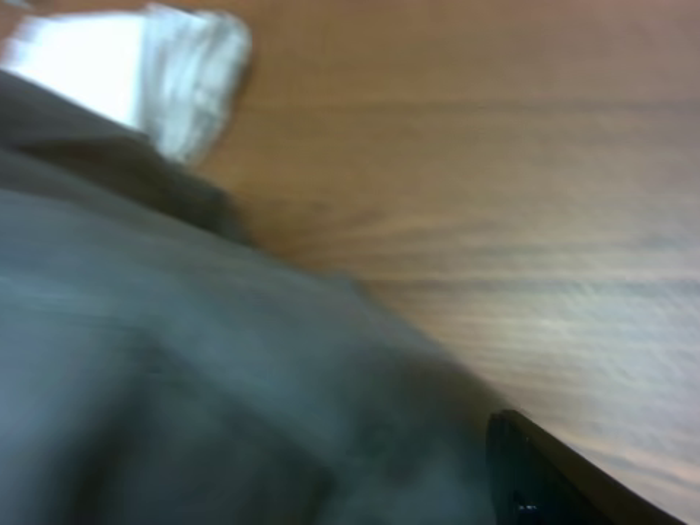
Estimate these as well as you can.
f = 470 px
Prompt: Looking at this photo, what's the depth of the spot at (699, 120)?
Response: The depth is 11.4 in.

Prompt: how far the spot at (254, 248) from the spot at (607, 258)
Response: 10.2 in

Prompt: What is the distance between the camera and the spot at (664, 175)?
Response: Somewhere near 11.4 in.

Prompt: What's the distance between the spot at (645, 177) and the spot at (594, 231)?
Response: Best guess: 1.8 in.

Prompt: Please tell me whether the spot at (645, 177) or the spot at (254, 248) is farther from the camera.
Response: The spot at (254, 248) is more distant.

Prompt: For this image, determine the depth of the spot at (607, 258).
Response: That's 11.4 in.

